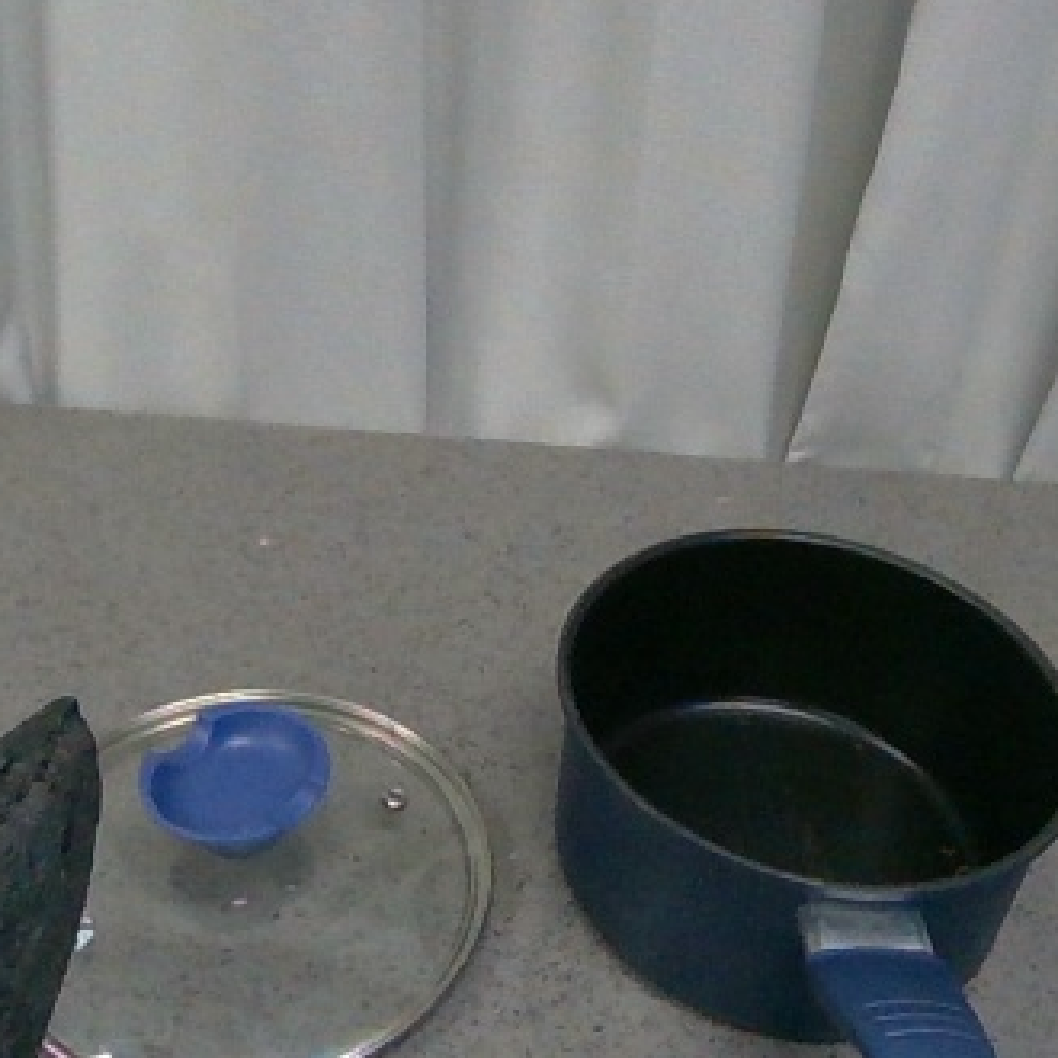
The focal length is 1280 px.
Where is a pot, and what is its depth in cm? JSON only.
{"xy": [828, 758], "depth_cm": 50.0}
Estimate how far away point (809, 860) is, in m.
0.460
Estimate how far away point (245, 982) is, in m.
0.407
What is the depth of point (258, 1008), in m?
0.400
